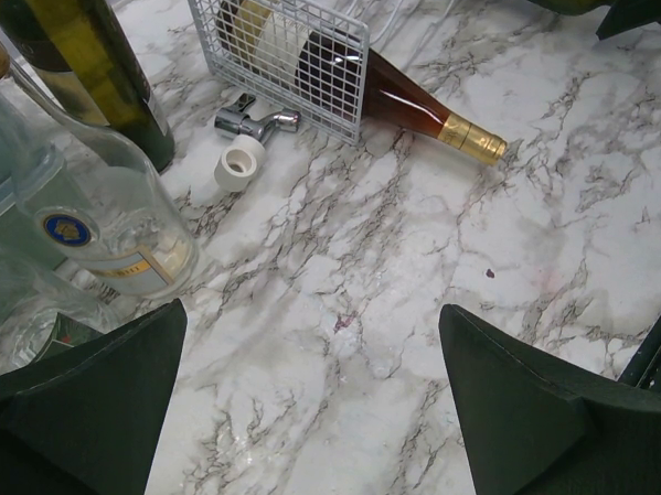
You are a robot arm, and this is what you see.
Q1. If this photo were flipped vertically, which side of the white cap at pixel (243, 158) would the wine bottle at pixel (66, 31) appear on, right or left?
A: left
B: right
A1. A

Q2. Would pushing the wine bottle at pixel (66, 31) away from the white cap at pixel (243, 158) send it rightward in this image?
A: yes
B: no
A2. B

